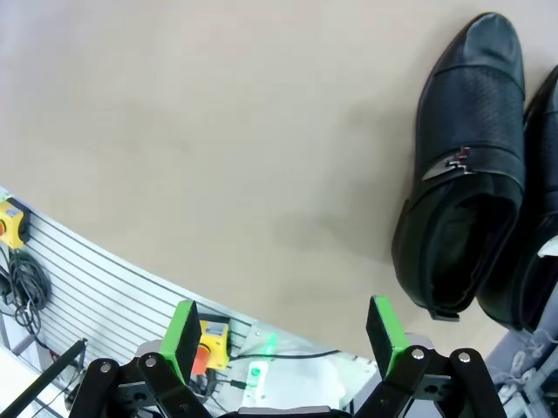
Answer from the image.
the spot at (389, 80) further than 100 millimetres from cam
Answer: Yes.
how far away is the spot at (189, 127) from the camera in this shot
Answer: 290 millimetres.
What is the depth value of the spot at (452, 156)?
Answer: 205 millimetres.
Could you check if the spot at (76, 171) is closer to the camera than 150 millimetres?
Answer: No.
